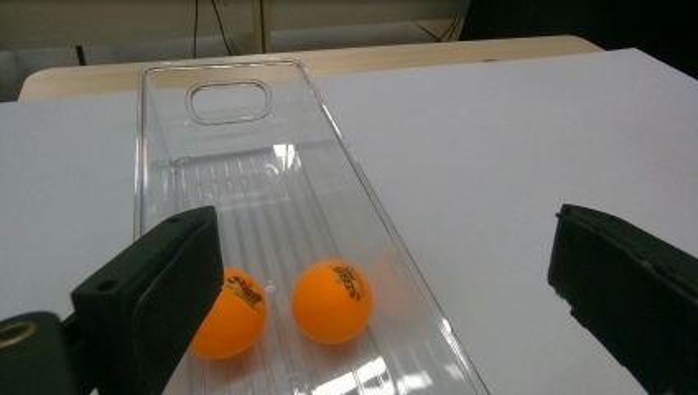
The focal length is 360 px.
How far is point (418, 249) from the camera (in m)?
0.24
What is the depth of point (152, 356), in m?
0.06
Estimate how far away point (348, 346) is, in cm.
18.8
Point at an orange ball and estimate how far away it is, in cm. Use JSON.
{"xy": [333, 295], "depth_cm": 16.2}
